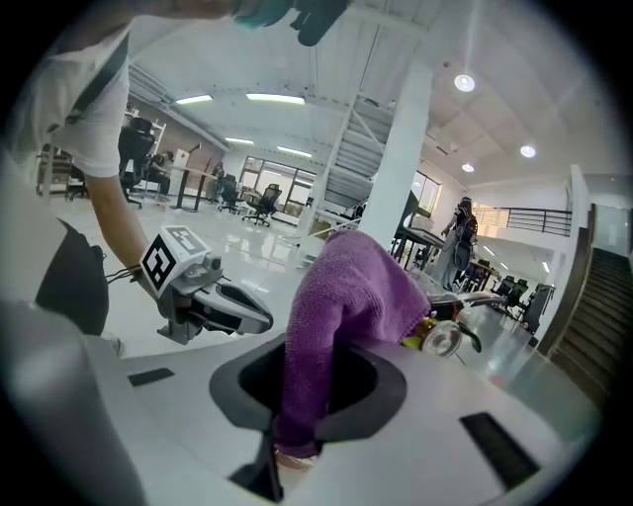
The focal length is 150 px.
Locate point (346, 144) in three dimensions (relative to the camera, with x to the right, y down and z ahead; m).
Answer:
(0.349, -1.193, 1.388)

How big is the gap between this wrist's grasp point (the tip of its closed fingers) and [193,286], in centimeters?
15.5

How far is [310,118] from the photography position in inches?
111.10

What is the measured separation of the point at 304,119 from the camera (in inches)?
115.01

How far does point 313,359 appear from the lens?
0.266ft

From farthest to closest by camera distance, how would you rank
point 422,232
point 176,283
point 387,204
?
point 422,232
point 387,204
point 176,283

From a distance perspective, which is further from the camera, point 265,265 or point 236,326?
point 265,265

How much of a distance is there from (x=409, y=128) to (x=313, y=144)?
413.5cm

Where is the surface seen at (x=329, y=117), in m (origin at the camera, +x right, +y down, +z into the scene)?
(0.340, -3.048, 2.603)

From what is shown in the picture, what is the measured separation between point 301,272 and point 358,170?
166.8 cm

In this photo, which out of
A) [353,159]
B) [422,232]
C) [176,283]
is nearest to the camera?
[176,283]

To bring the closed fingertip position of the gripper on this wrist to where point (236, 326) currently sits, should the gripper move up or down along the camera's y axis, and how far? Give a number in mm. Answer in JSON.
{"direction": "down", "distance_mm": 39}

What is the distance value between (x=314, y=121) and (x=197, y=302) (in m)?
4.292

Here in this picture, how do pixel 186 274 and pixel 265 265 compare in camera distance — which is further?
pixel 265 265

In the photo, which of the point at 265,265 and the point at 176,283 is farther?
the point at 265,265

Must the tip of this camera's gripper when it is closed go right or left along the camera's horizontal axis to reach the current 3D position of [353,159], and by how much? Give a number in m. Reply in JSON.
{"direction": "right", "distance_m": 0.503}

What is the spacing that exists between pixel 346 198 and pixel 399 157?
122.0cm

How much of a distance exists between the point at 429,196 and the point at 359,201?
6037mm

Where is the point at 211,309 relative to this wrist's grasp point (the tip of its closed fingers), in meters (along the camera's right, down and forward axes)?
(-0.124, 0.017, 0.055)

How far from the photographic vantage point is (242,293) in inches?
8.25

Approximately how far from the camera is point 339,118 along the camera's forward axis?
8.351ft

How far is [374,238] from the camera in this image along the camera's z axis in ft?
3.654

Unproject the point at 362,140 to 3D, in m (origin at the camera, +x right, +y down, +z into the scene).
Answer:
(0.467, -1.109, 1.210)

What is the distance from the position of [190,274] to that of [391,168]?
4.381 ft

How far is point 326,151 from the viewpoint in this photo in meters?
4.294

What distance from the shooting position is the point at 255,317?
0.576 feet

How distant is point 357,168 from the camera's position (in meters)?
1.885
